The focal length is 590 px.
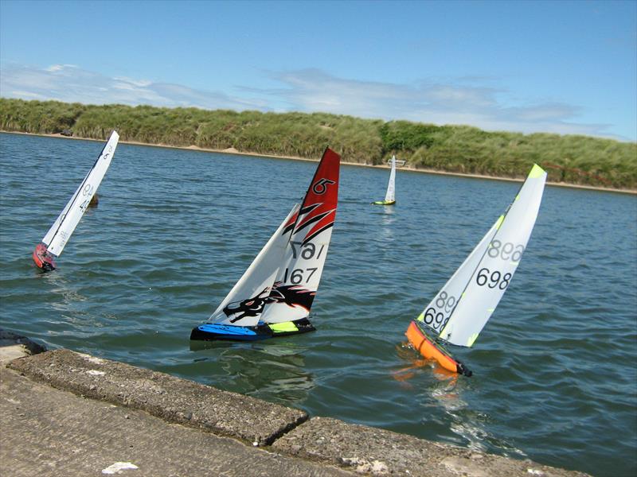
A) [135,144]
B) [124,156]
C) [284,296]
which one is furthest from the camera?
[135,144]

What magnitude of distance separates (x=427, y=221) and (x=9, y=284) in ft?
72.3

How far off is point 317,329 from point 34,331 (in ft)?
16.0

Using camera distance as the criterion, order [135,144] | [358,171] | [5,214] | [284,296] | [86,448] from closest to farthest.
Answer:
[86,448] < [284,296] < [5,214] < [358,171] < [135,144]

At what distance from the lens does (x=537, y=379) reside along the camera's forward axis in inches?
398

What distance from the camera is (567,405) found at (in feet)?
30.3

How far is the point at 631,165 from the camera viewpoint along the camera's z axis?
71.9 metres

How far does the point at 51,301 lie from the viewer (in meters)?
11.2

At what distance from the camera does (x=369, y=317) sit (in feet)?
40.3

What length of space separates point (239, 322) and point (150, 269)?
16.8 feet

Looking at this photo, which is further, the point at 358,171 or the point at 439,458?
the point at 358,171

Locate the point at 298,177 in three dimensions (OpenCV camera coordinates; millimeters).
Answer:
(-1702, -5106, 49375)

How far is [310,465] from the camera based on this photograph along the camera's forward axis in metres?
3.88

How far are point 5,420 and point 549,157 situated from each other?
258ft

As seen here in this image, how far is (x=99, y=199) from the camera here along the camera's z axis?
26078 mm

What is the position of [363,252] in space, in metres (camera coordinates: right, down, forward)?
(1.51, 0.47, 19.75)

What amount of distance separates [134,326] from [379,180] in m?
45.7

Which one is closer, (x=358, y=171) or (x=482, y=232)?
(x=482, y=232)

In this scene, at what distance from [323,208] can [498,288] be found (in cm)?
320

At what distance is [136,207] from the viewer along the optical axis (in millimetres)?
24562

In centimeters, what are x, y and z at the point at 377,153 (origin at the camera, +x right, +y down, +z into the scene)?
(777, -1127, 7825)

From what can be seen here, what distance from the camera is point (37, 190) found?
25.8 metres

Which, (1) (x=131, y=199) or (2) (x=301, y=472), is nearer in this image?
(2) (x=301, y=472)
